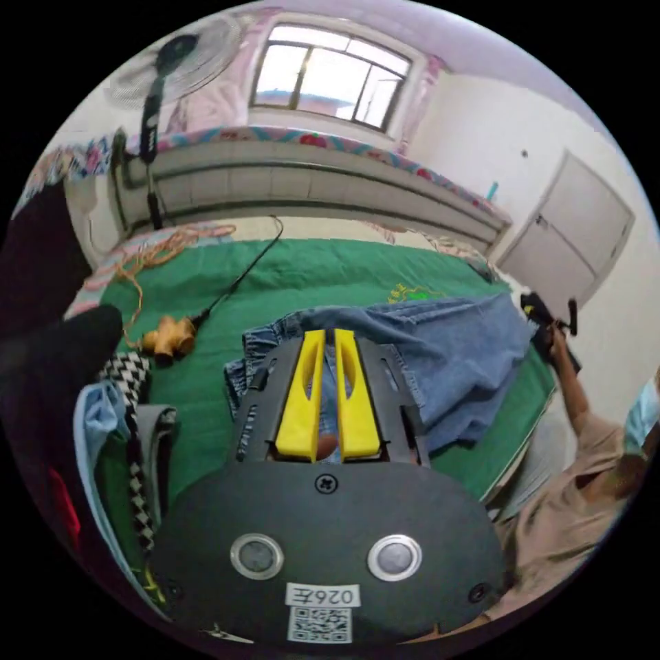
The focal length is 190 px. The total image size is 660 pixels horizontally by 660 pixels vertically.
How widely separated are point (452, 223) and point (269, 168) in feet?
5.564

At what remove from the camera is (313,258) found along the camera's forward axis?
502 mm

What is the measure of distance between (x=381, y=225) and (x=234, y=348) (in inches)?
32.53

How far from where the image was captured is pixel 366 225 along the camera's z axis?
769mm

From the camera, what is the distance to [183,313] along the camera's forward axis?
0.336 m

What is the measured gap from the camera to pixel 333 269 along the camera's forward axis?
0.500 m

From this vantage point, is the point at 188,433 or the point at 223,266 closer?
the point at 188,433

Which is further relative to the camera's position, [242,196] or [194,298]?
[242,196]

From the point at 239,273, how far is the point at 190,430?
1.126ft

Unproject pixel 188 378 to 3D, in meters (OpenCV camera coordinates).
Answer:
(-0.245, 0.071, 0.272)

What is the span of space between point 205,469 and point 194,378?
5.88 inches

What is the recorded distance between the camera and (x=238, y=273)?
1.351 ft

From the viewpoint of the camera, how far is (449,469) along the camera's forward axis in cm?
24.4

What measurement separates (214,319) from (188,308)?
7.6 cm

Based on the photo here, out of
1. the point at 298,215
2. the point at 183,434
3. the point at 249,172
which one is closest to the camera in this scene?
the point at 183,434

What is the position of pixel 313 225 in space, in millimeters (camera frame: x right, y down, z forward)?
(-71, -412, 652)

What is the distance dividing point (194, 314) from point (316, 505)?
0.407m

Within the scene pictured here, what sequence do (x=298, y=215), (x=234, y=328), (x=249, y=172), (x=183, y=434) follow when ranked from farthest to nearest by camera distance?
1. (x=298, y=215)
2. (x=249, y=172)
3. (x=234, y=328)
4. (x=183, y=434)

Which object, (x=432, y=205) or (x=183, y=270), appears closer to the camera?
(x=183, y=270)

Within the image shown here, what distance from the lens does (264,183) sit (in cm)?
84.1

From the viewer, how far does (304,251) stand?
51.0 centimetres

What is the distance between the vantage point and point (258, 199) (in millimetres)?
907

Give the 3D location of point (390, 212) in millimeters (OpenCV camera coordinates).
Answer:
(446, -946, 1260)
